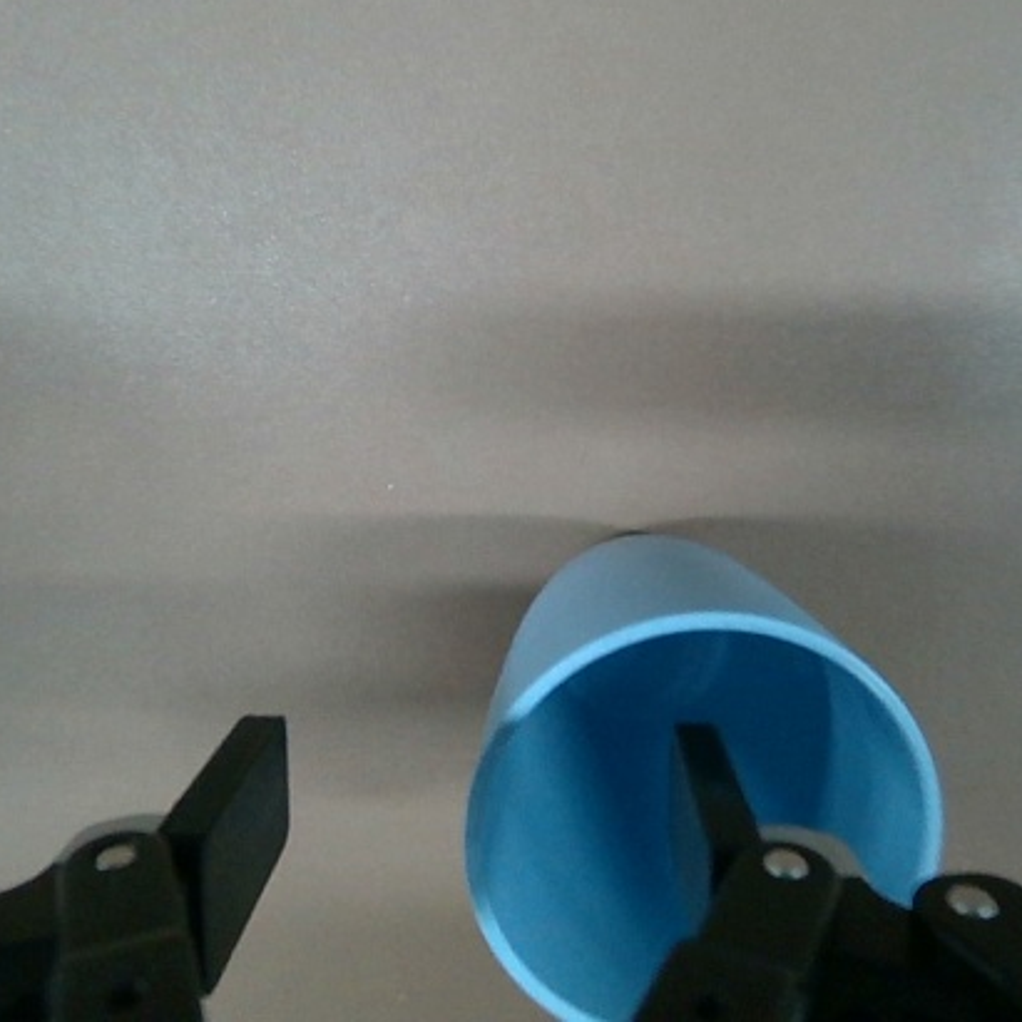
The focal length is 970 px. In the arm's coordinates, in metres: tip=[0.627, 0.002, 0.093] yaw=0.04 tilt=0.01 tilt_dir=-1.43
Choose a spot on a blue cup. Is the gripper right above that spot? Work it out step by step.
Blue cup: pixel (583, 866)
Spot straight below the gripper: (476, 800)
Offset right in the image ≈ 0.020 m
Offset up in the image ≈ -0.029 m
Image right, in the arm's axes = (cos(yaw), sin(yaw)) = (cos(0.04), sin(0.04)) = (0.999, 0.040)
Image up, in the arm's axes = (-sin(yaw), cos(yaw)) = (-0.040, 0.999)
Move = offset right × image right + offset up × image up = 0.020 × (0.999, 0.040) + (-0.029) × (-0.040, 0.999) = (0.021, -0.028) m
New position = tip + move = (0.627, 0.002) + (0.021, -0.028) = (0.648, -0.026) m
Distance to move = √(0.021² + (-0.028)²) = 0.035 m
Lined up (within 0.02 m)? 0.035 ≥ 0.02, so no
